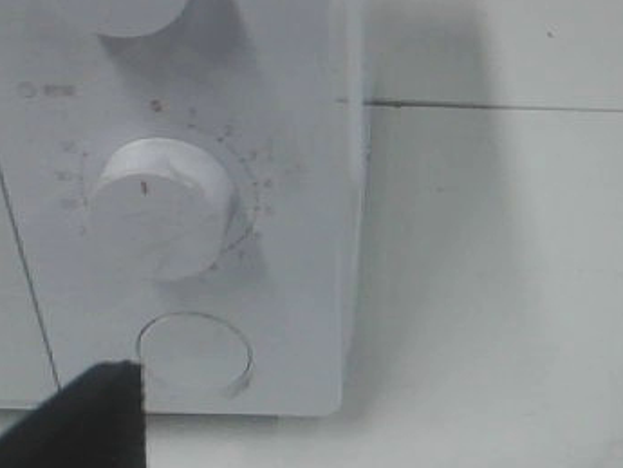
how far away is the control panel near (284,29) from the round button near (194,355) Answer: About 4.7 inches
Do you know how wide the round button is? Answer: About 1.4 inches
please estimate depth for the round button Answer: About 11.4 inches
